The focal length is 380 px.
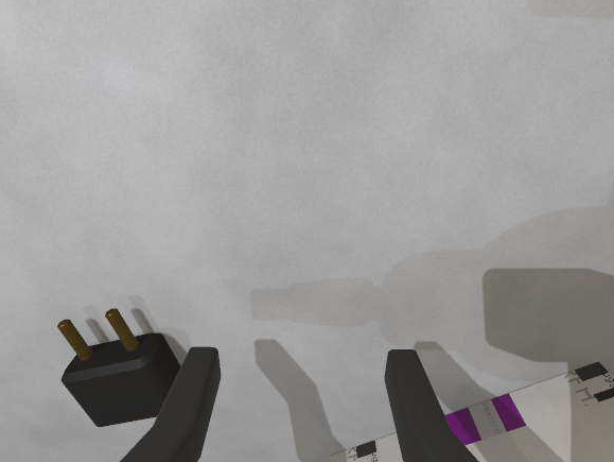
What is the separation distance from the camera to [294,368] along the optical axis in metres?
0.157

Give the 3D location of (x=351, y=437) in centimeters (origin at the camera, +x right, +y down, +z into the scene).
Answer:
(2.1, 9.5, 17.6)

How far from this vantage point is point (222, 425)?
17.3cm

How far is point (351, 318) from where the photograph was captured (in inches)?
5.70

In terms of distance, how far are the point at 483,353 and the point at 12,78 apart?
0.184m

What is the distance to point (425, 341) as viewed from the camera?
15.0cm

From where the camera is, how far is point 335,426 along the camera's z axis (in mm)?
173

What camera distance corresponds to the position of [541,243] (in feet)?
0.426

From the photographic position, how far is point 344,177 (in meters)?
0.120

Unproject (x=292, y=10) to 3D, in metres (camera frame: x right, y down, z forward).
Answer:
(-0.004, -0.057, 0.100)

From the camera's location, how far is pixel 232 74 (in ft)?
0.351

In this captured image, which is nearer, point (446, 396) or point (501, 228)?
point (501, 228)

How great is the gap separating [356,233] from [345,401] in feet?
0.269

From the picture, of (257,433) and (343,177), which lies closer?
(343,177)

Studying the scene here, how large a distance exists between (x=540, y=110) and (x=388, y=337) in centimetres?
9.2

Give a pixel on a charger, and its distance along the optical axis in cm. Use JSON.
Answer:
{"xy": [119, 373], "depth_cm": 13.4}

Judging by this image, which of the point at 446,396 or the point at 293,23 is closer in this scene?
the point at 293,23

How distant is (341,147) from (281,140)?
18 mm
